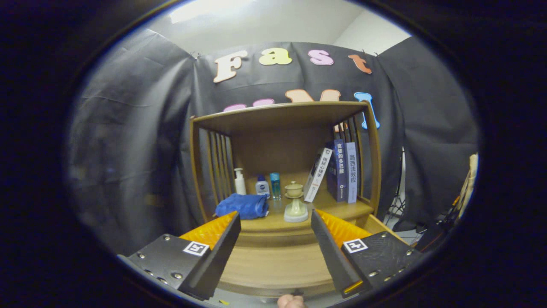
### What's the camera's distance to the stand located at (295, 203)?
about 16.3 in

### From the camera's point of view, is point (272, 97) or the white pump bottle located at (240, 182) farther away?
point (272, 97)

### If you stretched a string from the white pump bottle located at (240, 182) straight to the stand located at (295, 203), how long would it be?
about 11.4 in

### What's the depth to the folded blue cloth located at (243, 206)?
about 16.3 in

### Given the wooden cabinet located at (282, 115) and point (201, 134), return the one closer to the camera.
the wooden cabinet located at (282, 115)

